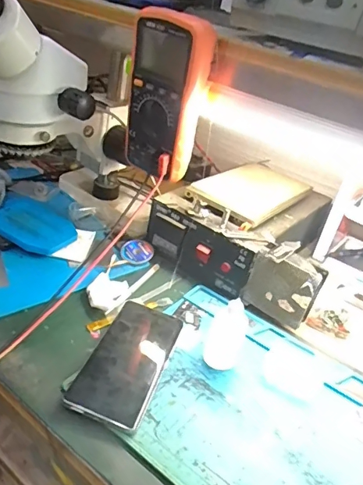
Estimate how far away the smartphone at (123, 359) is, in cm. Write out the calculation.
Edges: (146, 306), (96, 419)
True span across the line of sight ≈ 13.0 cm
Span in the image = √((146 − 96)² + (419 − 306)²) = 124 px
Focal length ≈ 450 px
Depth = focal length × true span / span in the image = 450 × 13.0 / 124 = 47.2 cm
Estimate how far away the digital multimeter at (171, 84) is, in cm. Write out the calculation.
Edges: (182, 12), (148, 174)
True span across the line of sight ≈ 19.3 cm
Span in the image = √((182 − 148)² + (174 − 12)²) = 166 px
Depth = focal length × true span / span in the image = 450 × 19.3 / 166 = 52.3 cm
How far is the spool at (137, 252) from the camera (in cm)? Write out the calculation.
Edges: (119, 252), (154, 252)
True span across the line of sight ≈ 4.9 cm
Span in the image = 154 − 119 = 35 px
Depth = focal length × true span / span in the image = 450 × 4.9 / 35 = 63.0 cm
